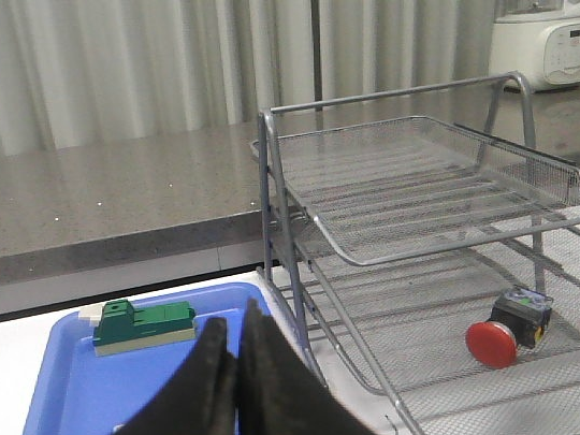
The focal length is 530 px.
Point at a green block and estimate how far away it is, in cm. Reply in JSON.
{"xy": [128, 328], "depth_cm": 61.5}
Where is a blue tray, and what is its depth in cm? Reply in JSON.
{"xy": [87, 394], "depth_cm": 56.0}
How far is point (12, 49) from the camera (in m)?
1.128
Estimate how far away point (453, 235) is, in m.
0.491
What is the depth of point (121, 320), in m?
0.611
